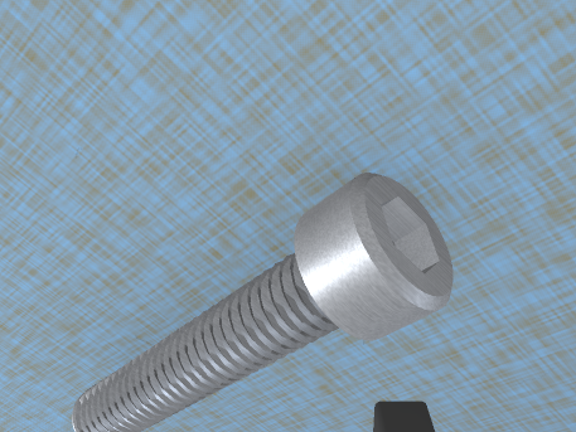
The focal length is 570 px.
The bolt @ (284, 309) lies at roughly 123 millimeters from the camera.
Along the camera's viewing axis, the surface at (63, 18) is 117 millimeters out.
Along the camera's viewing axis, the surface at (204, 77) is 118 millimeters out.
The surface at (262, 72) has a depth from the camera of 115 millimeters.
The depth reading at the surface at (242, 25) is 110 millimeters.
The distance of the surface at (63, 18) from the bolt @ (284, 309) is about 76 millimeters.
